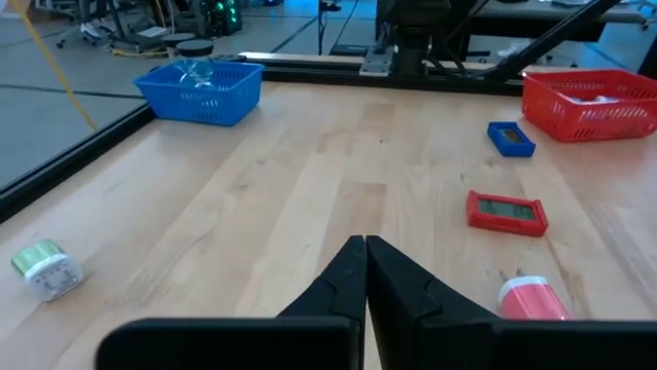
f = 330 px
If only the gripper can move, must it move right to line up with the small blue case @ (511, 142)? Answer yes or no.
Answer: yes
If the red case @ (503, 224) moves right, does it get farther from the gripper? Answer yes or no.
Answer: yes
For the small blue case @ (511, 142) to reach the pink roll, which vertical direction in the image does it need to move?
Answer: down
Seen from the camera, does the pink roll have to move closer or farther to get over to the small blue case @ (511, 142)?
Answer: farther
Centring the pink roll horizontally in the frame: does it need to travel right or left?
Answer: left
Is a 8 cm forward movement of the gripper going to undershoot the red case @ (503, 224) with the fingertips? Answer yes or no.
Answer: yes
